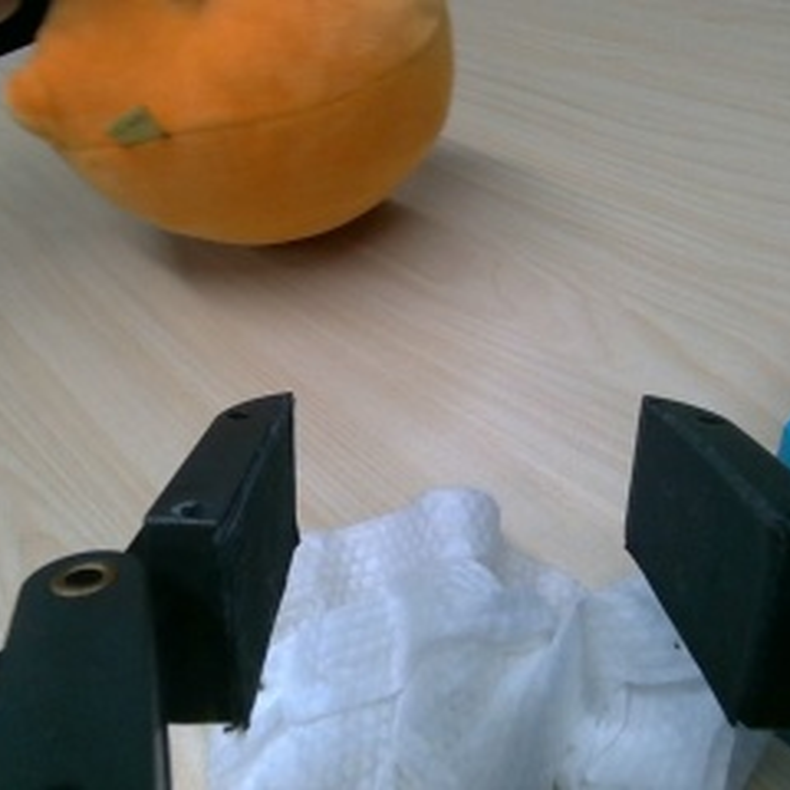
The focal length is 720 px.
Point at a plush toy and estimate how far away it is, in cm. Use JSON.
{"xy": [248, 113], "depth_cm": 21.6}
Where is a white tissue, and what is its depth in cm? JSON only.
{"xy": [465, 676], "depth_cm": 13.1}
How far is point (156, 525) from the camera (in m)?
0.070
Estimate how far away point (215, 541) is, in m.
0.070
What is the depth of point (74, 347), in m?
0.270
